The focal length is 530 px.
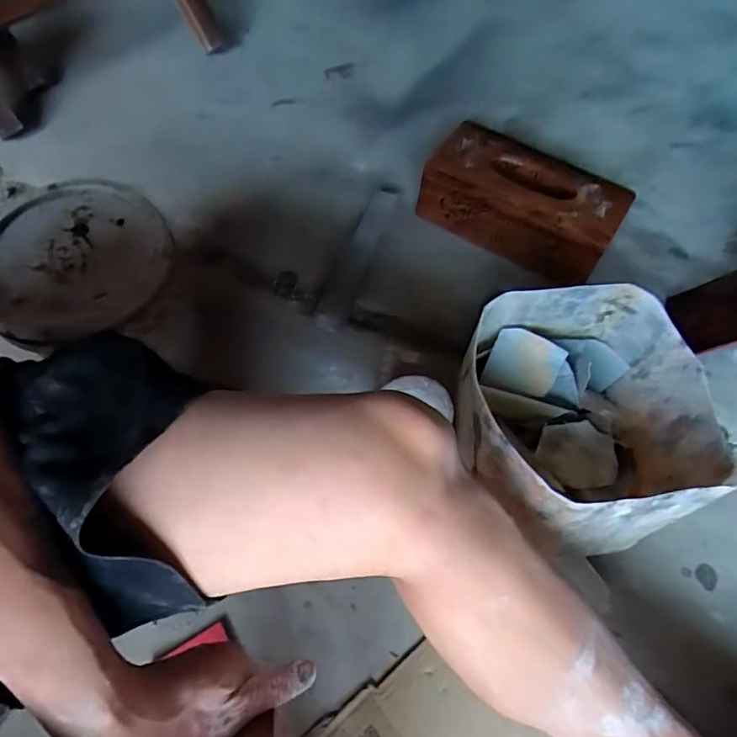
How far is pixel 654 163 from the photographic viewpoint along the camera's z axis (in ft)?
2.65

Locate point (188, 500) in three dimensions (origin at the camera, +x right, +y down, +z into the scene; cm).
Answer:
(-10.4, 7.6, 30.5)

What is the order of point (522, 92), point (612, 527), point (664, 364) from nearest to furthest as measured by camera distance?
1. point (612, 527)
2. point (664, 364)
3. point (522, 92)

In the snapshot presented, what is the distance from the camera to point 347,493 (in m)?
0.30

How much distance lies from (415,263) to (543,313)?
246 millimetres

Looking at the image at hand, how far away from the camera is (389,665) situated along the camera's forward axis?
50.2 centimetres

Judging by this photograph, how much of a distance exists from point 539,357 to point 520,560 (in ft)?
0.79

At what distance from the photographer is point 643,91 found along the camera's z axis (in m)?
0.88

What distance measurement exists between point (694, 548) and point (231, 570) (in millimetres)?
491

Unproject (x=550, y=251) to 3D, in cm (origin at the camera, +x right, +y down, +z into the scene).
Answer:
(23.2, -14.9, 67.0)

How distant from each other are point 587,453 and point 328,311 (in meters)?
0.35

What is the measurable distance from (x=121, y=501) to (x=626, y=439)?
489 mm

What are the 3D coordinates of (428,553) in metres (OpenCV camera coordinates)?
(0.037, 0.113, 0.322)

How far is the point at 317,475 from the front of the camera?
0.997ft

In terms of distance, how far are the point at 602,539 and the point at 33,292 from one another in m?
0.58

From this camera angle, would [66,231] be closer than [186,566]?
No

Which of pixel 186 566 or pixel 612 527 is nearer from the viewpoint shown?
pixel 186 566

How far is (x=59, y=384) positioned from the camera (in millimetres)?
314

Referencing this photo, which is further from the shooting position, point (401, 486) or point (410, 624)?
point (410, 624)

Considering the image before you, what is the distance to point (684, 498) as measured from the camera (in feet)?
1.27

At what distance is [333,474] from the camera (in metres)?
0.30

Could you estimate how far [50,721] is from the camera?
0.927ft

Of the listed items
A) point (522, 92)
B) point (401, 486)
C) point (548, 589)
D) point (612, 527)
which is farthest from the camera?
point (522, 92)
